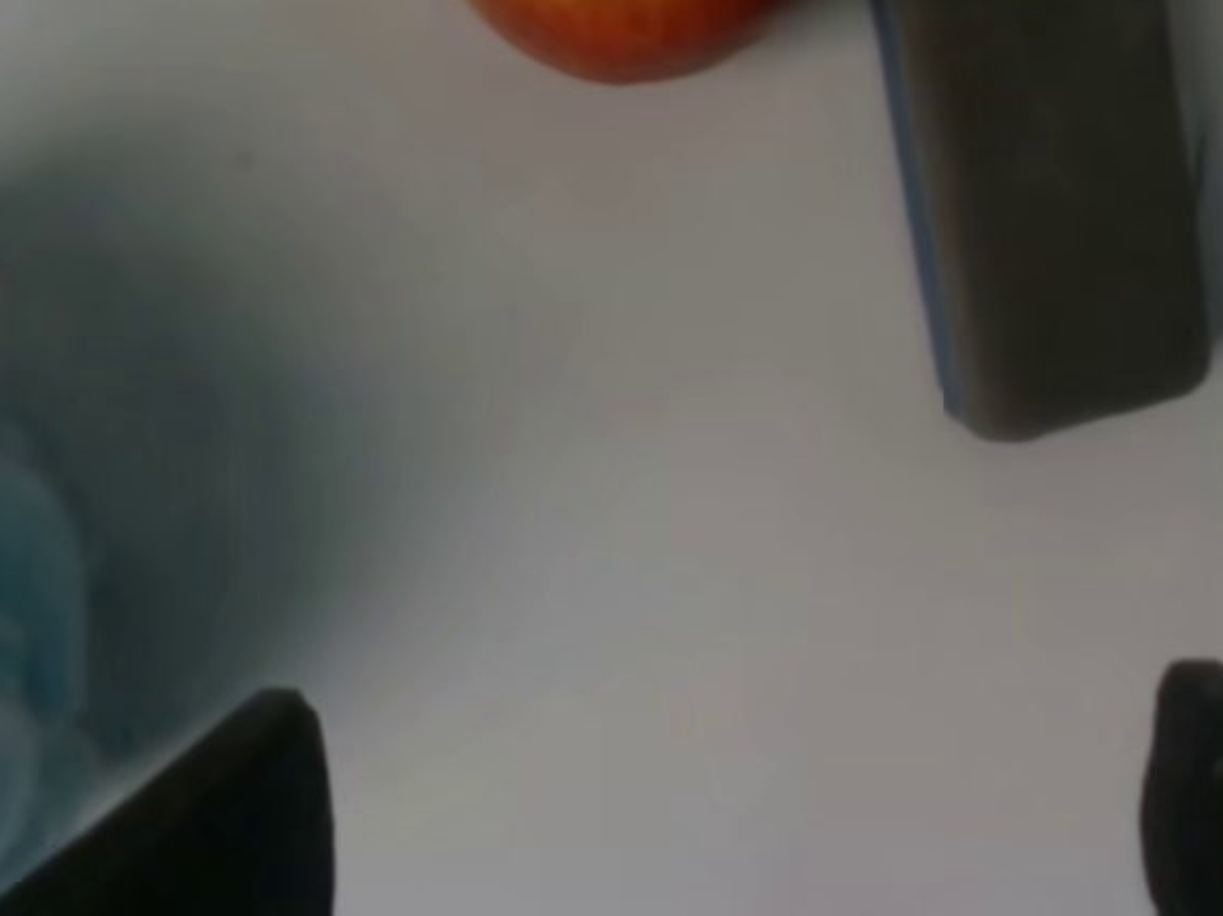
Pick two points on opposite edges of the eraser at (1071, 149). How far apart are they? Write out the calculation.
True size ~ 5.5 cm
Endpoints: (901, 178), (1183, 131)
Apparent size = sqrt((1183 - 901)**2 + (178 - 131)**2) = 286 px
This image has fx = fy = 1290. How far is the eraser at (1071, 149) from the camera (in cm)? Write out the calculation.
Depth = focal length * true size / apparent size = 1290 * 5.5 / 286 = 24.8 cm
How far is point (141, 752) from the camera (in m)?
0.268
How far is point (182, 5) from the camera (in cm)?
25.2
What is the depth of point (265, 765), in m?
0.105
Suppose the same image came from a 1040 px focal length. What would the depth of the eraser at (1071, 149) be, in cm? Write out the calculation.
Depth = focal length * true size / apparent size = 1040 * 5.5 / 286 = 20.0 cm
